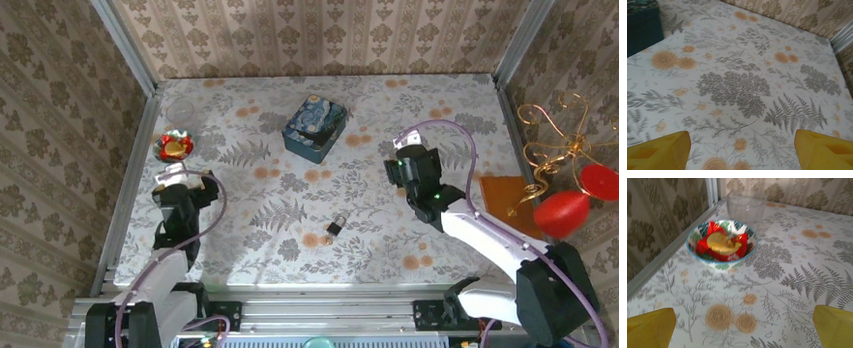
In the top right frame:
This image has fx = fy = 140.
How far left or right should I steer the arm to line up with the tin at column 643, row 24?
A: right by 16.7 cm
B: left by 16.7 cm
Answer: B
In the eye-in-hand camera, how far vertically is the tin at column 643, row 24 from the gripper's approach line?
A: down by 6.6 cm
B: up by 6.6 cm
Answer: B
What is the forward (approach-axis) distance from the jaw tips to the tin at column 643, row 24?
A: 12.3 cm
B: 18.6 cm
C: 5.4 cm
D: 8.2 cm
Answer: B
